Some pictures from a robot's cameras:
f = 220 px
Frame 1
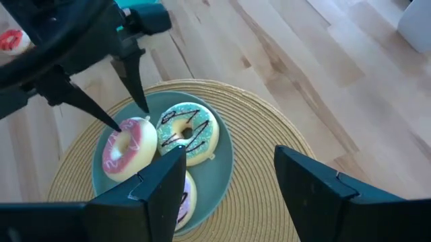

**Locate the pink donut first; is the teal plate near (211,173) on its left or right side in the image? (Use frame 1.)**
right

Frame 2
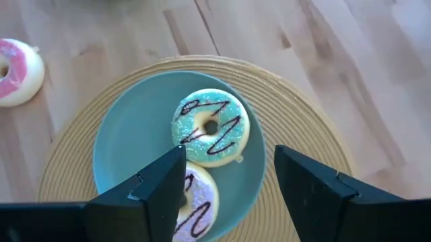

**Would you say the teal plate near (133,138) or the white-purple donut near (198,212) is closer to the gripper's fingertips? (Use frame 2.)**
white-purple donut

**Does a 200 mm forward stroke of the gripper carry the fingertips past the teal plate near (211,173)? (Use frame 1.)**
yes

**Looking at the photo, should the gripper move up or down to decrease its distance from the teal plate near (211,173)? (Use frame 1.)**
down

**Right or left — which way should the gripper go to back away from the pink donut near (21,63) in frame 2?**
right

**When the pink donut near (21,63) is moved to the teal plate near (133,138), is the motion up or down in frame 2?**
down

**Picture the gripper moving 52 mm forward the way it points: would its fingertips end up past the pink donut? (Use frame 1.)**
no

